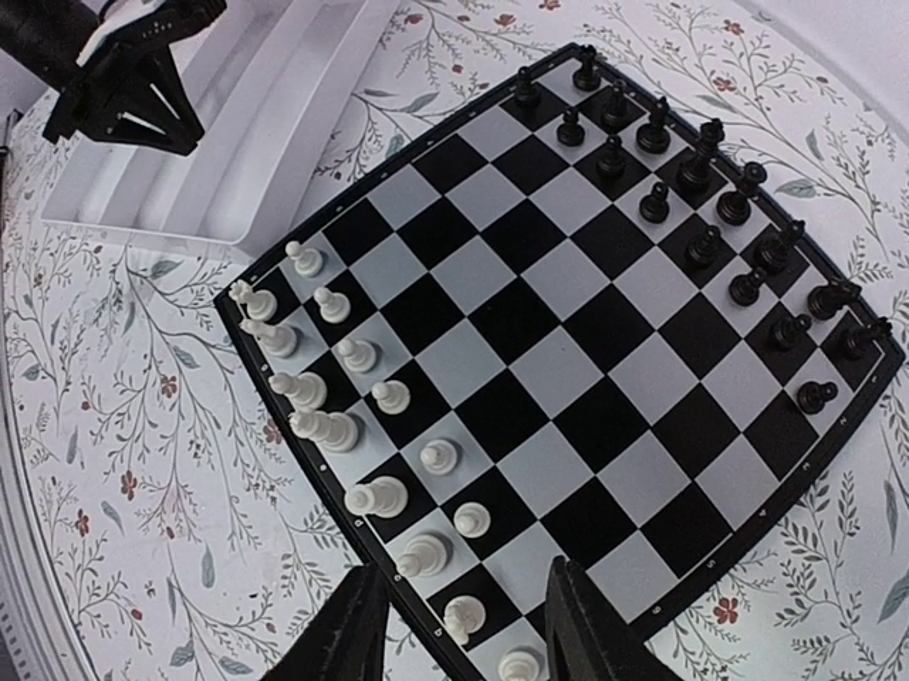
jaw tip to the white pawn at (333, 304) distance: 6.6 in
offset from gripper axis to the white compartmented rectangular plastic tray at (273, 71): left: 5.7 in, up: 5.5 in
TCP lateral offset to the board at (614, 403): right: 2.7 in
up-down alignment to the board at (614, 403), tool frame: down: 1.1 in
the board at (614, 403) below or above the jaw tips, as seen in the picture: above
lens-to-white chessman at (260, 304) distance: 9.6 in
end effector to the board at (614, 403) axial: 4.4 in
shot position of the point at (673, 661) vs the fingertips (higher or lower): lower
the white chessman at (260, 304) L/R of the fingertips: left
